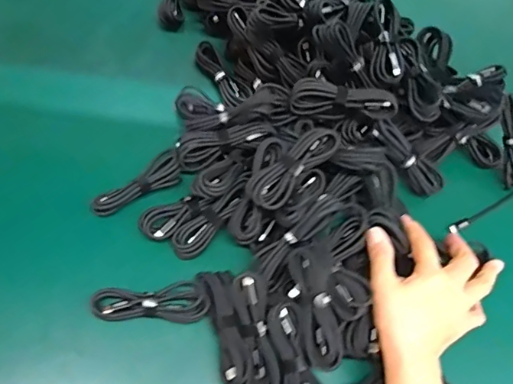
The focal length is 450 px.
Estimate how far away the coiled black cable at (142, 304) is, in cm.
44.3
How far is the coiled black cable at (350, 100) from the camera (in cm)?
49.4
